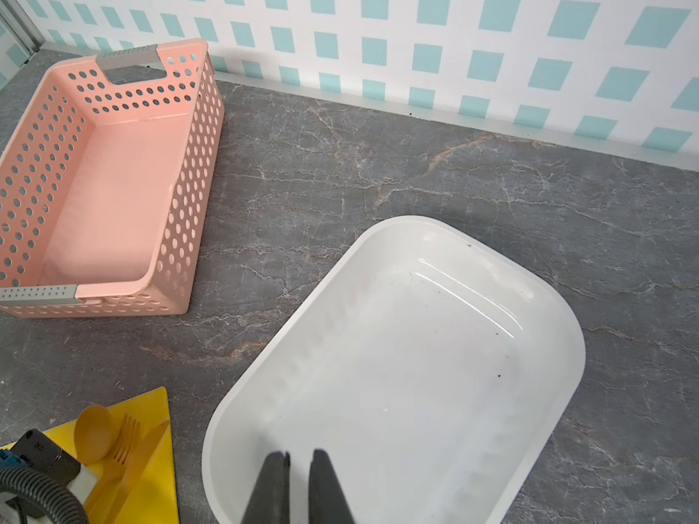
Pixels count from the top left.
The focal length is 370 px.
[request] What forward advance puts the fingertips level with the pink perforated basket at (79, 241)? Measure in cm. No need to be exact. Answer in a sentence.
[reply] The pink perforated basket at (79, 241) lies ahead of the gripper tips, along the gripper axis, by 34 cm.
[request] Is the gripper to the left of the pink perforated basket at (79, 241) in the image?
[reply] No
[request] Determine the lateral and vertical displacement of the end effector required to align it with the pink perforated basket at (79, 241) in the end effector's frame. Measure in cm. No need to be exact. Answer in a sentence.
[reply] The in-plane displacement from the gripper axis to the pink perforated basket at (79, 241) amounts to 25 cm to the left and 8 cm down.
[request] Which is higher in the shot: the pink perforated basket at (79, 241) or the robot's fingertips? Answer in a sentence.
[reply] In the shot, the pink perforated basket at (79, 241) appears higher than the robot's fingertips.
